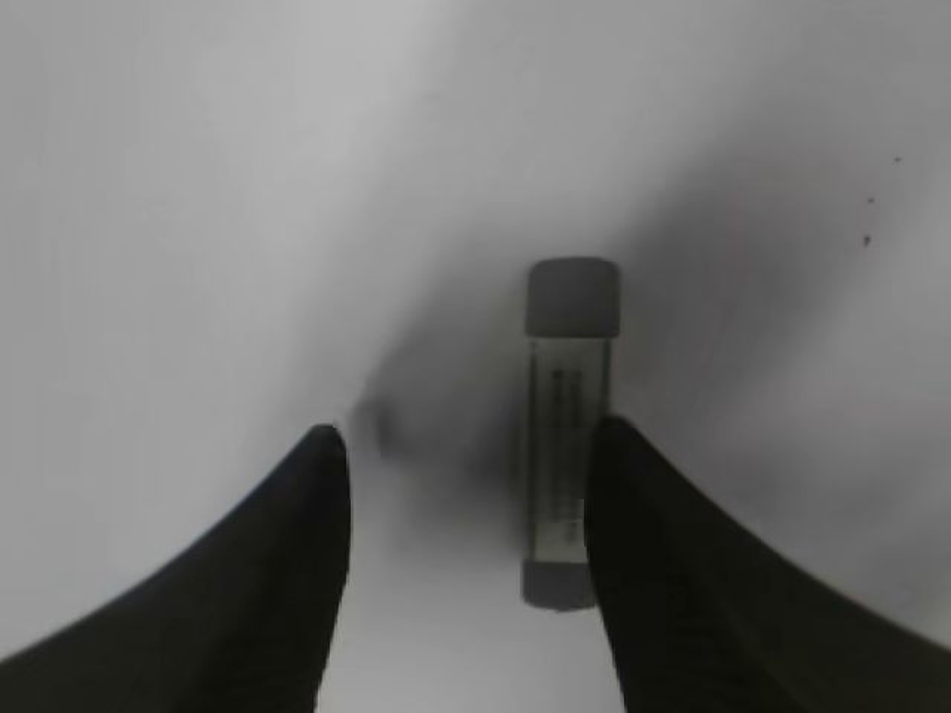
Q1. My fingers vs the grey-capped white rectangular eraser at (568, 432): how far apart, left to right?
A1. 0.015 m to the right

